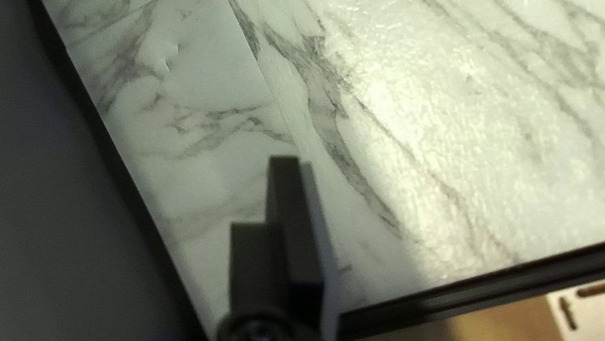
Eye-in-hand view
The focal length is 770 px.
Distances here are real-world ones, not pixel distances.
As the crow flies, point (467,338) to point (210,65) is 30.9 cm.
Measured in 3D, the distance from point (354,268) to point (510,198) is 13.8 cm.
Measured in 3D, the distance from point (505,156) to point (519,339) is 15.3 cm.
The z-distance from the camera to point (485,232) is 62.1 cm.
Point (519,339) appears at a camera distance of 64.1 cm.
